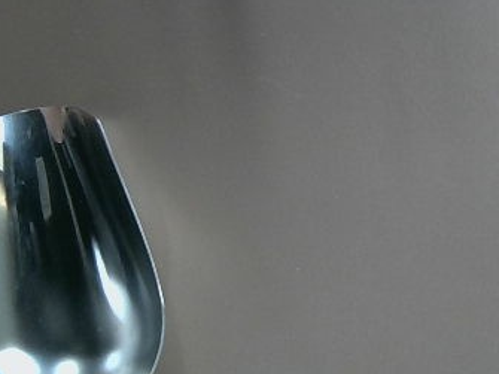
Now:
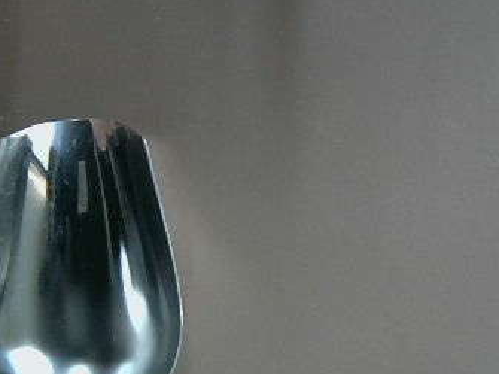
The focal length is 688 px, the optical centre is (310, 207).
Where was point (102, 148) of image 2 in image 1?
[57, 139]
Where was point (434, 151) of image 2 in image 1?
[401, 95]
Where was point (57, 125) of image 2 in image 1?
[7, 119]
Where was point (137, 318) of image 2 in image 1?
[119, 306]
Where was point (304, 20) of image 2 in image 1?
out of view
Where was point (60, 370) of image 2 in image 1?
[46, 368]
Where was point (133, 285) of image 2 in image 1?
[109, 274]
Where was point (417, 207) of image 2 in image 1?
[391, 155]
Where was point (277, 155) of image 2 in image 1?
[240, 120]
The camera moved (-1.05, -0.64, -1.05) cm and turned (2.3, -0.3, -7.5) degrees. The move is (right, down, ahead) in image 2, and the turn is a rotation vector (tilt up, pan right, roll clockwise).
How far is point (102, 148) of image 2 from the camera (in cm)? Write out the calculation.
In image 1: (57, 139)
Lens distortion: small
Without the rotation = (57, 139) rotated by (-2.3, 0.3, 7.5) degrees = (71, 135)
Disparity in x = 71 - 102 = -31 px
Pixels from centre = 71 - 310 = -239 px
Depth = (focal length · move right - pixels from centre · move ahead) / disparity = (688 · (-1.05) - (-239) · (-1.05)) / (-31) = (-722.4 - 250.95) / (-31) = -973.35 / (-31) = 31.4 cm
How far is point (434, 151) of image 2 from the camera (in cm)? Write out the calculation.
In image 1: (401, 95)
Lens distortion: small
Without the rotation = (401, 95) rotated by (-2.3, 0.3, 7.5) degrees = (416, 136)
Disparity in x = 416 - 434 = -18 px
Pixels from centre = 416 - 310 = 106 px
Depth = (focal length · move right - pixels from centre · move ahead) / disparity = (688 · (-1.05) - 106 · (-1.05)) / (-18) = (-722.4 - (-111.3)) / (-18) = -611.1 / (-18) = 34.0 cm
